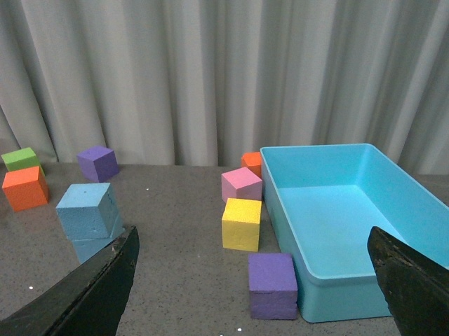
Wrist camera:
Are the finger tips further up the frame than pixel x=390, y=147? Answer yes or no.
no
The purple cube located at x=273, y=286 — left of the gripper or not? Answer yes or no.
no
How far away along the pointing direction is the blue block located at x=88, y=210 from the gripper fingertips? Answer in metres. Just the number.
0.218
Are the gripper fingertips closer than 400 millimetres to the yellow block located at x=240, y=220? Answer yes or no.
yes
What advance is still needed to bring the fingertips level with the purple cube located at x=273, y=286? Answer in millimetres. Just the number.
143
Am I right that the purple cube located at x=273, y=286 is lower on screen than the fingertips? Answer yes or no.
yes
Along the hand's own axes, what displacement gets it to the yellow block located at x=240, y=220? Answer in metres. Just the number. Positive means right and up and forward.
[0.016, -0.211, 0.258]
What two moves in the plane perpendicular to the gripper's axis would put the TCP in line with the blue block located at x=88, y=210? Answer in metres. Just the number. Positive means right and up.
[-0.191, -0.160]
